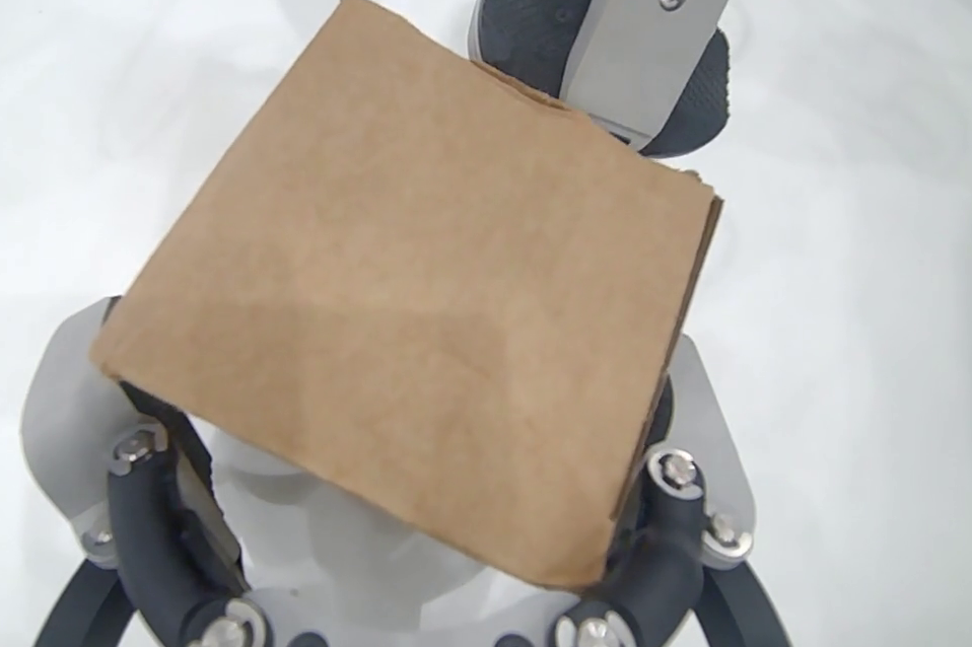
Confirm or deny: the carton located at column 415, row 279 is wider than 5 cm. Yes.
please estimate depth for the carton located at column 415, row 279
Report lengths in centimetres. Roughly 7.6 cm.
